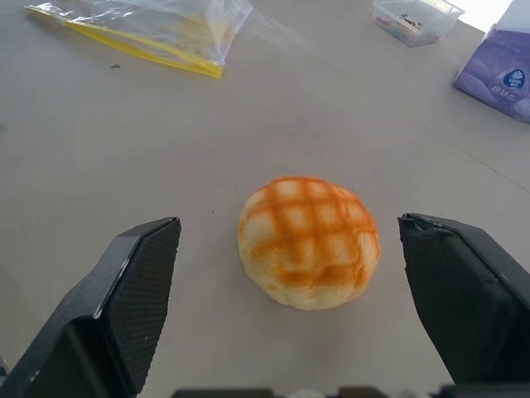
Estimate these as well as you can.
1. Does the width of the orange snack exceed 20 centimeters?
No.
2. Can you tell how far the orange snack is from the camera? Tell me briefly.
Depth: 17 centimeters.
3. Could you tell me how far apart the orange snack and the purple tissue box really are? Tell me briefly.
38 centimeters or so.
